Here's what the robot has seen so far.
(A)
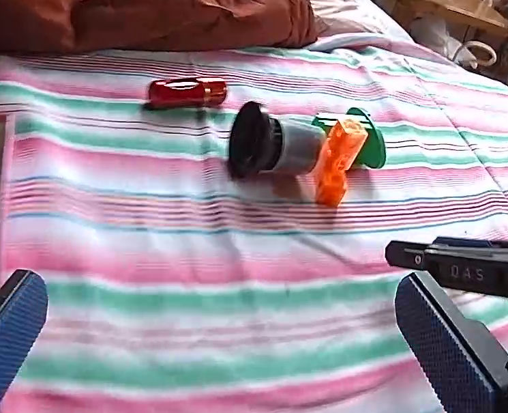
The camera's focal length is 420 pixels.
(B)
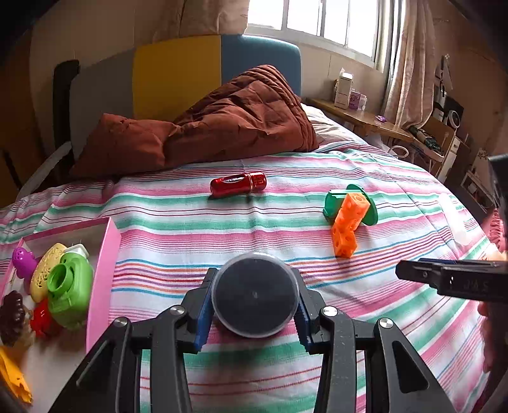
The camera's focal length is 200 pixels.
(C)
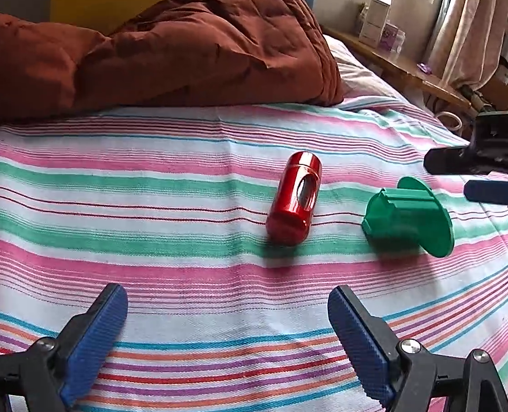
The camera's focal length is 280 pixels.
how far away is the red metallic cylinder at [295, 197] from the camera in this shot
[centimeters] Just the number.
15.5
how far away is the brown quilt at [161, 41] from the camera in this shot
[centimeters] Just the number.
19.6
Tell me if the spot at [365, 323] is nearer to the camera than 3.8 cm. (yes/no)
no
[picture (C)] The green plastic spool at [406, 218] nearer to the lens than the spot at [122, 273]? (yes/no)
no
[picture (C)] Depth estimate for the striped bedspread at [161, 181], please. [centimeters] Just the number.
16.6
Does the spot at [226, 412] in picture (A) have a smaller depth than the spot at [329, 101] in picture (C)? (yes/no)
yes
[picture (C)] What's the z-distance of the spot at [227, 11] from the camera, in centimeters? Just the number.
28.7
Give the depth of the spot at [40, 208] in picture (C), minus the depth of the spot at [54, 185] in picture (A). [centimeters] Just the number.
-12.9
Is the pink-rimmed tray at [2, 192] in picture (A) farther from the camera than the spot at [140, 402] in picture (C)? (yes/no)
yes
